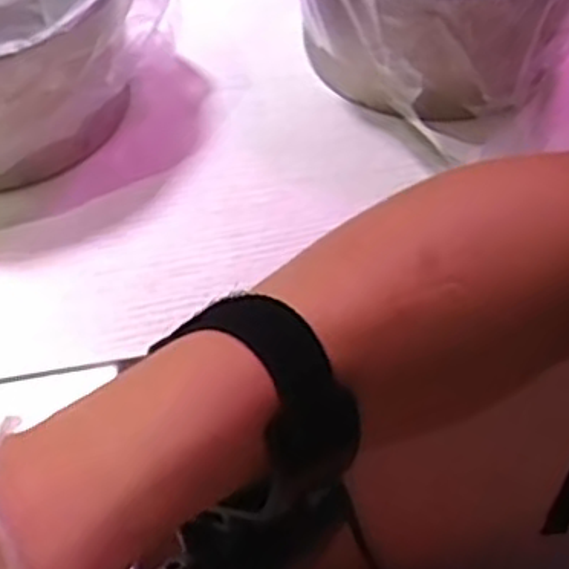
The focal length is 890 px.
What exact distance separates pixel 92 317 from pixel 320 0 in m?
0.20

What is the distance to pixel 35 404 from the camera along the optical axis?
0.38m

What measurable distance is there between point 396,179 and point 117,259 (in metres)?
0.15

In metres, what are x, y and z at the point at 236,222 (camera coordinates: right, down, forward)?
(-0.024, -0.031, 0.449)

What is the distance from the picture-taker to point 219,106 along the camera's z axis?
50.5cm

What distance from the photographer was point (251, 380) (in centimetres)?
24.8

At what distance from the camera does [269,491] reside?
0.27 metres

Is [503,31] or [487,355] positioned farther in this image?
[503,31]

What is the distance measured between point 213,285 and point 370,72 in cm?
14.5

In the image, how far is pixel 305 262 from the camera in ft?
0.97

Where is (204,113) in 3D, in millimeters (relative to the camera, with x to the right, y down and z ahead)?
(-46, -97, 498)

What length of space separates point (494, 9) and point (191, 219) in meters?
0.18

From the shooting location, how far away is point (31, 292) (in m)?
0.42

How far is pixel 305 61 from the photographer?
52.4 cm

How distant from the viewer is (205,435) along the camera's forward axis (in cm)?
23.5

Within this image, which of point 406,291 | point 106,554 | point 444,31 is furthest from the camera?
point 444,31

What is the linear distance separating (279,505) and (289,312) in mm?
57

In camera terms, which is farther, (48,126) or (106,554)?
(48,126)

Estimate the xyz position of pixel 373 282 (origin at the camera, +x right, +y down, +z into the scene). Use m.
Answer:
(0.028, -0.001, 0.284)

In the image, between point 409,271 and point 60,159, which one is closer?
point 409,271

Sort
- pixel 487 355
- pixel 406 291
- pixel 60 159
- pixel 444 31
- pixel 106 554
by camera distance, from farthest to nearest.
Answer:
pixel 60 159, pixel 444 31, pixel 487 355, pixel 406 291, pixel 106 554

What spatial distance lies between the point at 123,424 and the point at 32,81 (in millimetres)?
232

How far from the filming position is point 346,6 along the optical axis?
44.2 centimetres
